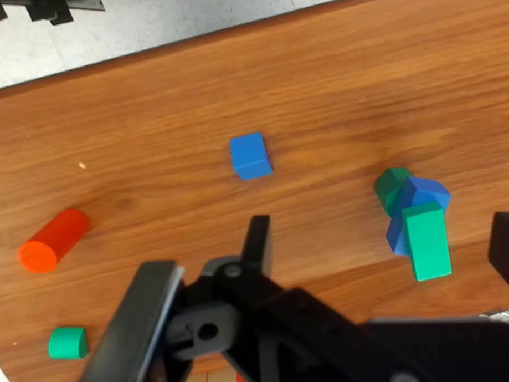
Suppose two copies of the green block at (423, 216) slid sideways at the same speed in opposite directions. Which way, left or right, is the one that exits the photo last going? left
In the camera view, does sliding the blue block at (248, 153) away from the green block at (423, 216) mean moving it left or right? left
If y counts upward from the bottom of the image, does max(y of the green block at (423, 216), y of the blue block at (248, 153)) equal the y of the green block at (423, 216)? no
